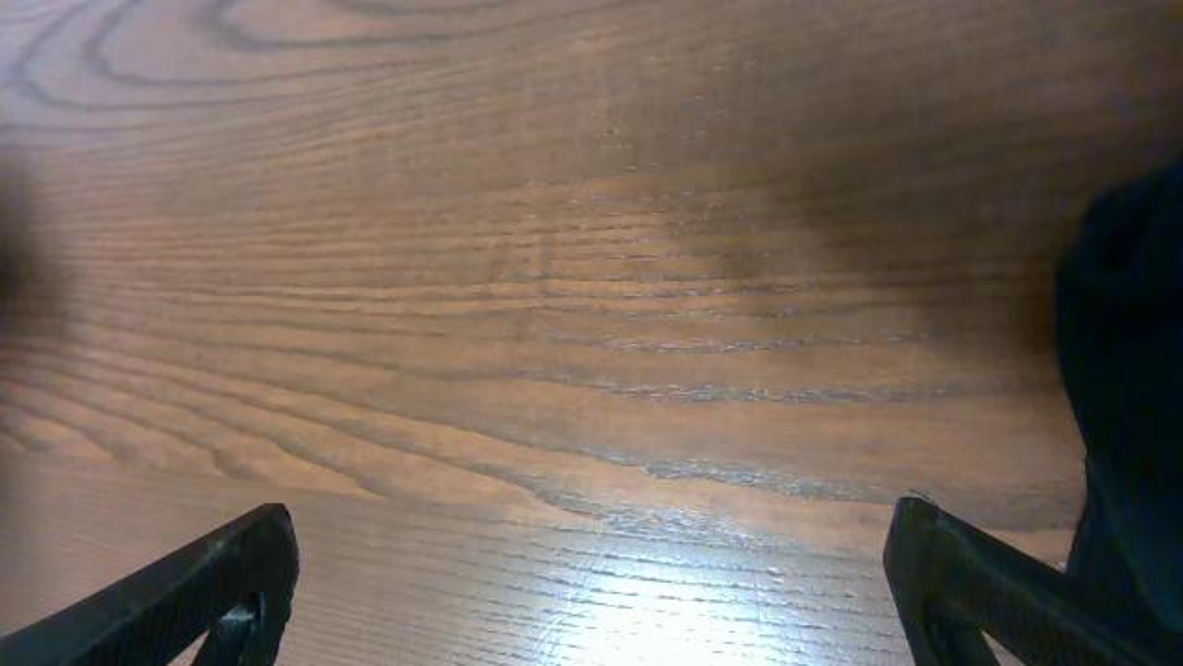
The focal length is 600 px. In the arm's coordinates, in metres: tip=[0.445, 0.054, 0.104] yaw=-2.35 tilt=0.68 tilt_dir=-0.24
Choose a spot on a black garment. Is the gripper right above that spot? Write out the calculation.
Black garment: at (1150, 389)
Going straight down, the gripper lands at: (720, 481)
Error right in the image: about 0.103 m
Error up in the image: about 0.028 m
Image right, in the arm's axes = (cos(yaw), sin(yaw)) = (cos(-2.35), sin(-2.35)) = (-0.703, -0.711)
Image up, in the arm's axes = (-sin(yaw), cos(yaw)) = (0.711, -0.703)
Move = error right * image right + error up * image up = 0.103 * (-0.703, -0.711) + 0.028 * (0.711, -0.703) = (-0.053, -0.093) m
Target = tip + move = (0.445, 0.054) + (-0.053, -0.093) = (0.392, -0.039) m
Length of the move = sqrt((-0.053)^2 + (-0.093)^2) = 0.107 m
Lined up (within 0.02 m)? 0.107 >= 0.02, so no
